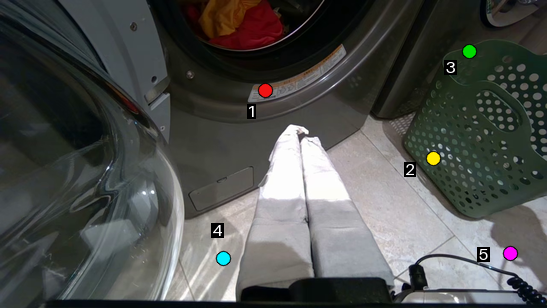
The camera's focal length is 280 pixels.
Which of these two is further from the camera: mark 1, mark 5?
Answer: Mark 5
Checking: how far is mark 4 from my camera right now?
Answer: 0.689 meters
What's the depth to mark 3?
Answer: 0.711 meters
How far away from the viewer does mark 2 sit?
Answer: 0.774 meters
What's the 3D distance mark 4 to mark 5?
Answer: 0.741 meters
